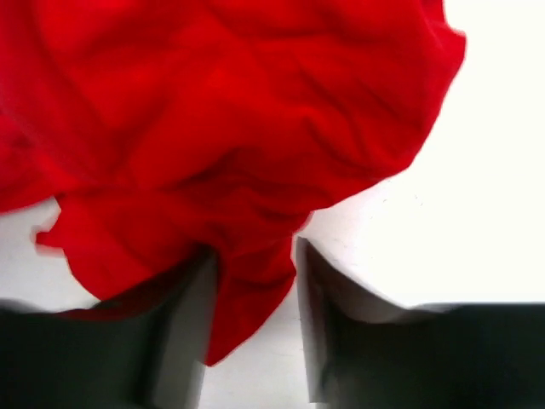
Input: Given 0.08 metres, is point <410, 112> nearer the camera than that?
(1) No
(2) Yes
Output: (1) No
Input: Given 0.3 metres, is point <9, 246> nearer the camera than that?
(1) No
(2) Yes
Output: (2) Yes
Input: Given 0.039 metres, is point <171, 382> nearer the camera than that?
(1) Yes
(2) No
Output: (2) No
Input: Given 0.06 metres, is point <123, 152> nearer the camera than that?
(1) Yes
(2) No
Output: (2) No
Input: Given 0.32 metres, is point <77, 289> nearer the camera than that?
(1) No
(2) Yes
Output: (2) Yes
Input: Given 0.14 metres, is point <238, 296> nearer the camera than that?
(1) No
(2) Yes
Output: (1) No
